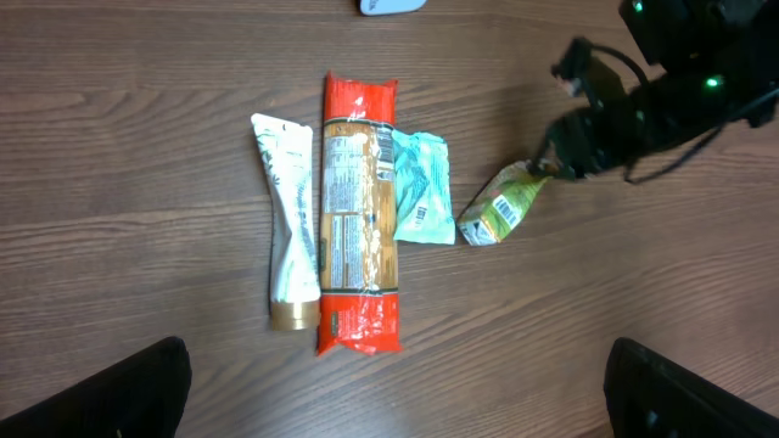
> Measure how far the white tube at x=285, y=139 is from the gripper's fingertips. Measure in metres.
Approx. 0.342 metres
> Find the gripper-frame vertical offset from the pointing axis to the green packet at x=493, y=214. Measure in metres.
Down 0.119 metres
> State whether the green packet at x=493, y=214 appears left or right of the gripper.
Right
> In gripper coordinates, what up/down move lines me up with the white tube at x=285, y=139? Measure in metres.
Down 0.030 metres
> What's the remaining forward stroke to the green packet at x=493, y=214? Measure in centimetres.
Approx. 33.4 centimetres
